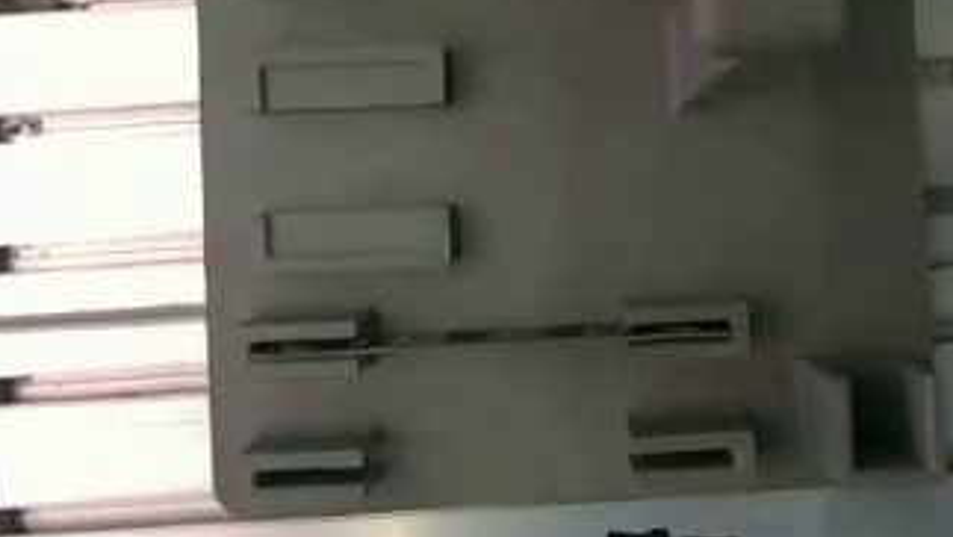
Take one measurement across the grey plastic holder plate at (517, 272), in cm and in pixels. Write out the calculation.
Physical size ≈ 21.3 cm
Edge pixels: (204, 168), (915, 137)
Size in pixels = √((915 - 204)² + (168 - 137)²) = 712 px
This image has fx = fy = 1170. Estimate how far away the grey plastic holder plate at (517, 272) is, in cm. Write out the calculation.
Depth = focal length · physical size / size in pixels = 1170 · 21.3 / 712 = 35.0 cm
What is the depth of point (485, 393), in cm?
34.8
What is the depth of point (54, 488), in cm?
35.2
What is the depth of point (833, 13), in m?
0.216
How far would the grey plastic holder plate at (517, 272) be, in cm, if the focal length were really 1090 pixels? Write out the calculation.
Depth = focal length · physical size / size in pixels = 1090 · 21.3 / 712 = 32.6 cm
